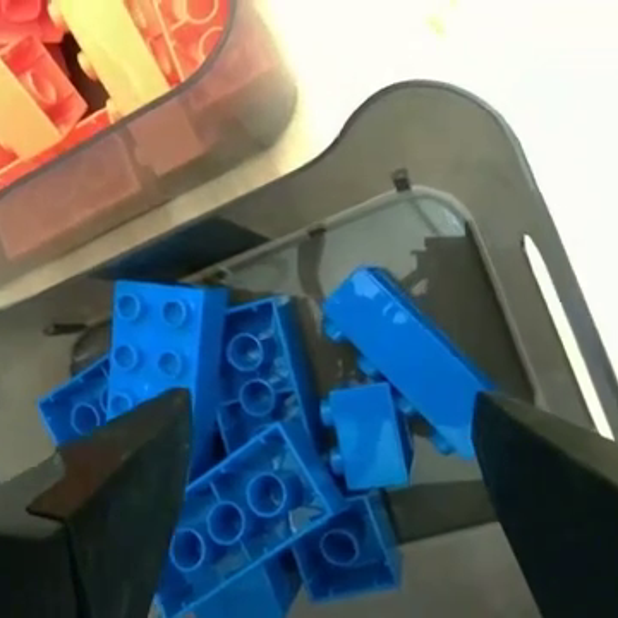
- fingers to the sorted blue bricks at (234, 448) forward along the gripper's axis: 6.7 cm.
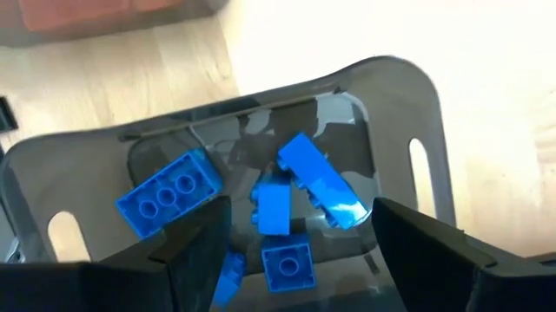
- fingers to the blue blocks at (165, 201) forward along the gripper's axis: 6.6 cm.
